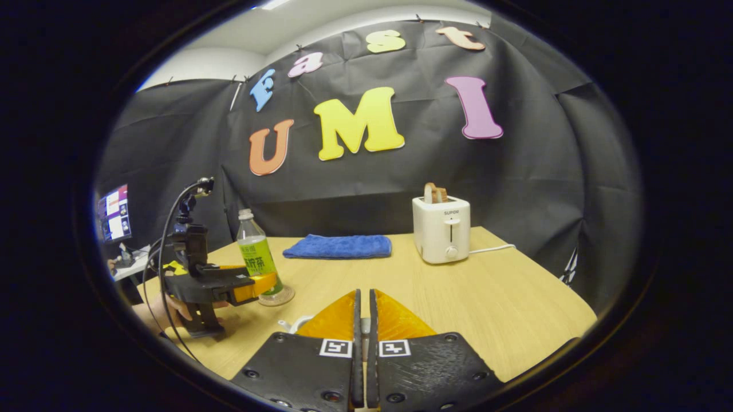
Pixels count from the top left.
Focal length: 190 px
### How far is point <452, 193> from where the picture was taken in mm?
589

### Next: depth of point <499, 224> minus depth of point <255, 312>. (in mm)
298

### I want to know how far point <355, 166> is from the camera. (in mm)
673

